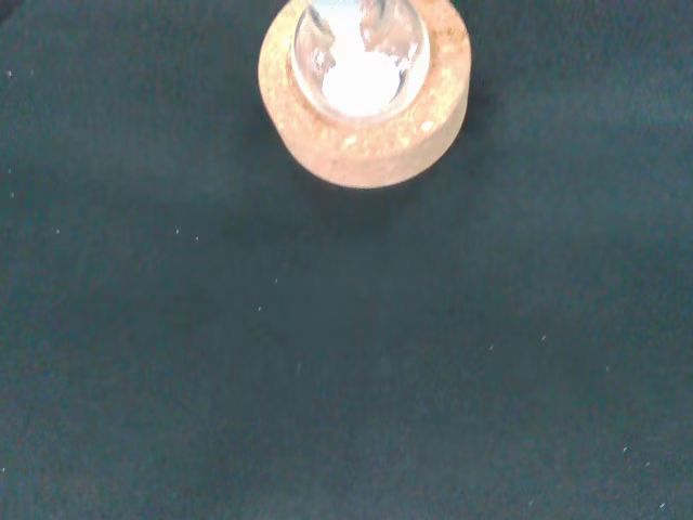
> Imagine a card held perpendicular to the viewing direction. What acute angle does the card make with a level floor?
17 degrees
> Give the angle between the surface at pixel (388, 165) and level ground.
90 degrees
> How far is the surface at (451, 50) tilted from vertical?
87 degrees
